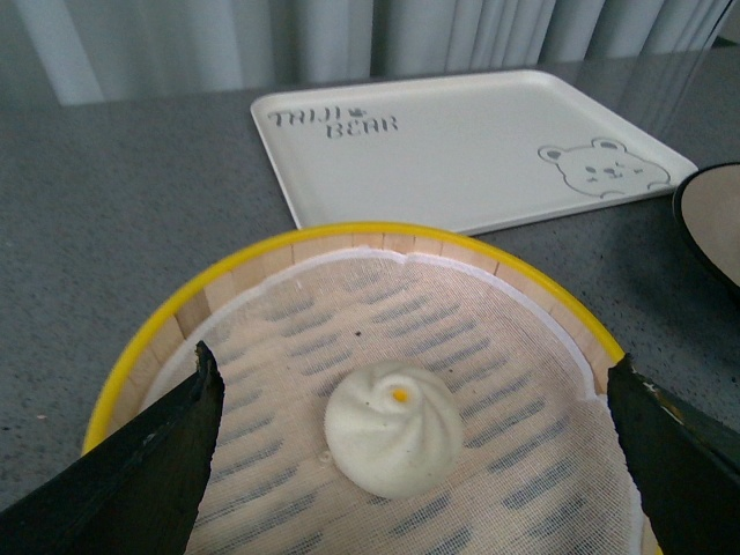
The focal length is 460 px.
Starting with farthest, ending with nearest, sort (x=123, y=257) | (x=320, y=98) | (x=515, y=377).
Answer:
(x=320, y=98) → (x=123, y=257) → (x=515, y=377)

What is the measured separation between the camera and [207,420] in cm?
9.0

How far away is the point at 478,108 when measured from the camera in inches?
21.19

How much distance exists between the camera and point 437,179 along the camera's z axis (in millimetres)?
412

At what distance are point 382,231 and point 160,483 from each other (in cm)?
19.8

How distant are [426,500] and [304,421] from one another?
0.207ft

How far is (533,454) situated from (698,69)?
738 mm

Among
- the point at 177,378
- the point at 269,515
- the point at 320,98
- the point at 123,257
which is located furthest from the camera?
the point at 320,98

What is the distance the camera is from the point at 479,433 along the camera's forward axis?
0.694ft

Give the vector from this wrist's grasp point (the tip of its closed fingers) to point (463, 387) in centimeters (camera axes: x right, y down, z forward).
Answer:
(3.7, 3.0, 12.7)

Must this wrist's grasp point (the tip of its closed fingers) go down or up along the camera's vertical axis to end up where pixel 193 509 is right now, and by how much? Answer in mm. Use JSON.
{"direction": "down", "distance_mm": 21}

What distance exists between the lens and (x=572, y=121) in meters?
0.521

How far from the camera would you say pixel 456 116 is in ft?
1.703

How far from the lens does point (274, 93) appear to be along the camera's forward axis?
0.547m

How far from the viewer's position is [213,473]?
0.629 ft

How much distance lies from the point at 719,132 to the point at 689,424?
598 millimetres

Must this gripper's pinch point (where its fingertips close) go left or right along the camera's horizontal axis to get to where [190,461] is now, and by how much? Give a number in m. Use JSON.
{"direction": "left", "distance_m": 0.041}

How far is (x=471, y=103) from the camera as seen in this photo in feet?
1.801

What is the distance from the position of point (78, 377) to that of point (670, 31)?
2.928 feet

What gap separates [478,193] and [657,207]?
6.22 inches

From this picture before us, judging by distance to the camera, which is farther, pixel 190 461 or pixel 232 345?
pixel 232 345

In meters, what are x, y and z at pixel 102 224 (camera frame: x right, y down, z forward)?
(-0.206, -0.046, 0.354)

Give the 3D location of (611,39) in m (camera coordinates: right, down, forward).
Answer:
(0.365, -0.369, 0.690)

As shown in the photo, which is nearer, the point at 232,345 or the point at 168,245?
the point at 232,345

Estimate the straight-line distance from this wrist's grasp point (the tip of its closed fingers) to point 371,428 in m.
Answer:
0.083

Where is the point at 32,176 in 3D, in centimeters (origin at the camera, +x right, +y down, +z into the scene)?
(-29.6, -9.5, 40.2)

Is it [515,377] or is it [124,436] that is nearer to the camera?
[124,436]
